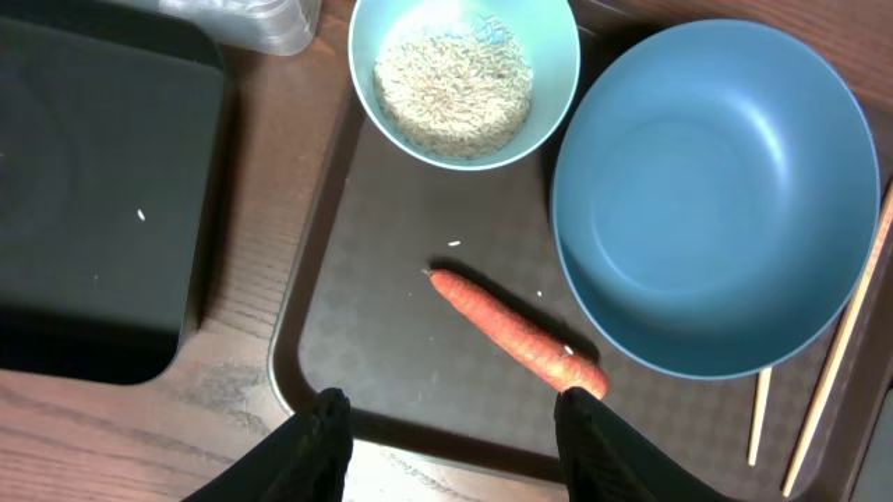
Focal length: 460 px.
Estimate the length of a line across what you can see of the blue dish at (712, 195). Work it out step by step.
True size ≈ 19.9 cm
Opposite edges: (635, 358), (795, 39)
Size in pixels = √((795 − 635)² + (358 − 39)²) = 357 px
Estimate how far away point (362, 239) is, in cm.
27.6
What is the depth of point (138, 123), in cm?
25.7
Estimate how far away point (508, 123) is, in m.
0.266
